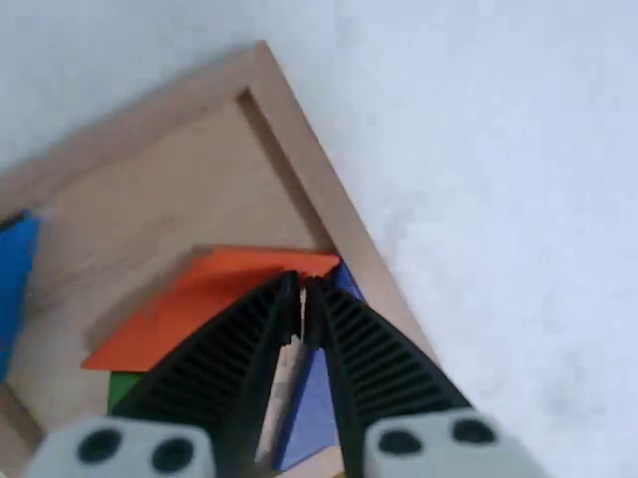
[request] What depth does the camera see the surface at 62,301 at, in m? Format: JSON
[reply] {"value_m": 0.126}
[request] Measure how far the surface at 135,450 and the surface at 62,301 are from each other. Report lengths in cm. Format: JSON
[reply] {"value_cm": 7.4}
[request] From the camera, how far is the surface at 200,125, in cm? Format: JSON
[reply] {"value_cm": 12.0}
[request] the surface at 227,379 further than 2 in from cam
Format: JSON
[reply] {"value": true}
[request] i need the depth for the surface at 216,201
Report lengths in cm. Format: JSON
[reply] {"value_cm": 12.4}
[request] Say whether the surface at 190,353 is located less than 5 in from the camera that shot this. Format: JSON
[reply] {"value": true}
